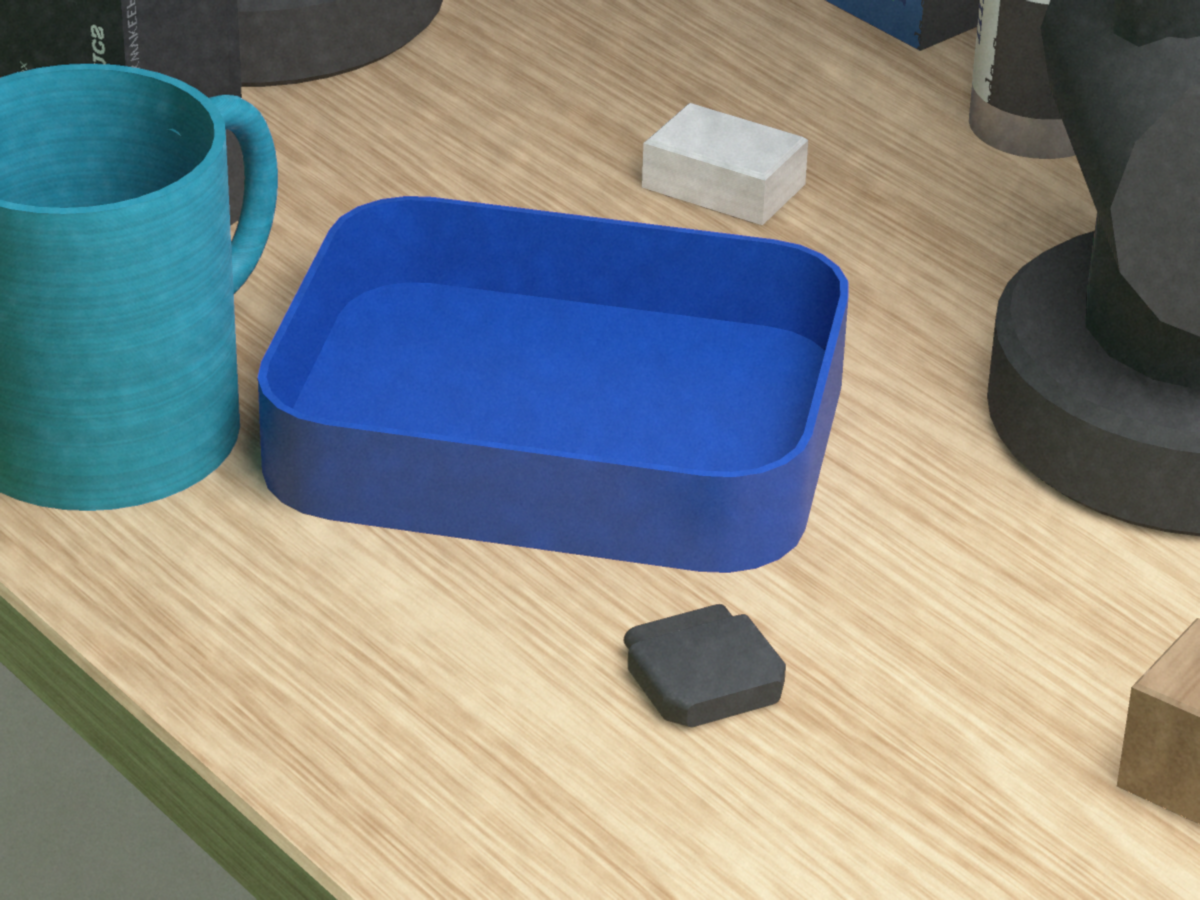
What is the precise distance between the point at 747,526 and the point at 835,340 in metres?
0.07

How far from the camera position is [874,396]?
3.241 ft

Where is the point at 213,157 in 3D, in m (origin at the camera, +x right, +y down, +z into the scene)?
(-0.105, -0.079, 0.902)

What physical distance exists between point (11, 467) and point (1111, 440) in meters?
0.31

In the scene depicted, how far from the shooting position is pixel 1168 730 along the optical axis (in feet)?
2.71

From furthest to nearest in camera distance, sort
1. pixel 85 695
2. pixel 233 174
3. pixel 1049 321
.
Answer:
1. pixel 233 174
2. pixel 1049 321
3. pixel 85 695

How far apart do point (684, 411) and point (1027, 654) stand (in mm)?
139

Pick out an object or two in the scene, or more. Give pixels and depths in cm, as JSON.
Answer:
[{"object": "mug", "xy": [121, 282], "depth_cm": 89.3}, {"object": "plug", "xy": [704, 665], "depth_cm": 86.7}]

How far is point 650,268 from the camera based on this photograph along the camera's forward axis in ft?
3.31

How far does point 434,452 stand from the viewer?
911 millimetres

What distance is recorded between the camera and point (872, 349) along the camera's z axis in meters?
1.01

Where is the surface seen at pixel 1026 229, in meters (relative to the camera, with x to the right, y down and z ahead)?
(0.137, -0.071, 1.067)

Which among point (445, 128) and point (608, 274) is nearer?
point (608, 274)

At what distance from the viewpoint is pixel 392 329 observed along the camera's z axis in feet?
3.30

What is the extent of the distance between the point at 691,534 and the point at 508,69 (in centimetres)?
28.7

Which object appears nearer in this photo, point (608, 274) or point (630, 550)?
point (630, 550)

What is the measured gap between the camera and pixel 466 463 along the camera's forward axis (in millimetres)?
911

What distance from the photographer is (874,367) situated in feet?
3.28
